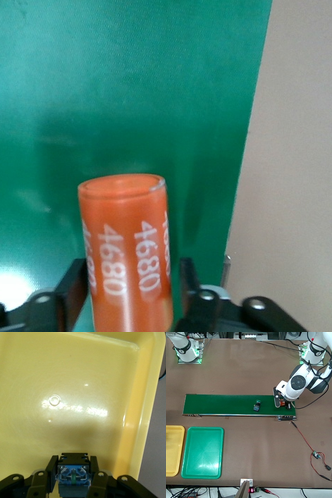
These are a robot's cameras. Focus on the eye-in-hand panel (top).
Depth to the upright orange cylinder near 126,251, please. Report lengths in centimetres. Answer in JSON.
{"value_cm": 12.0}
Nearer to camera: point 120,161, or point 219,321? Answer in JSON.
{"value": "point 219,321"}
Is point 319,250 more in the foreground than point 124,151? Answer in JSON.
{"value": false}
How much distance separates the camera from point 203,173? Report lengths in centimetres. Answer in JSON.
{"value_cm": 16.7}
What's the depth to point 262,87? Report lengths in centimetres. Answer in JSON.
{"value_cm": 24.2}
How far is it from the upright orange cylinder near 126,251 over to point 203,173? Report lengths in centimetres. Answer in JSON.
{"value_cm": 7.0}
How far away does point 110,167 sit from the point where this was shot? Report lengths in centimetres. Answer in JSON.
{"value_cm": 15.7}
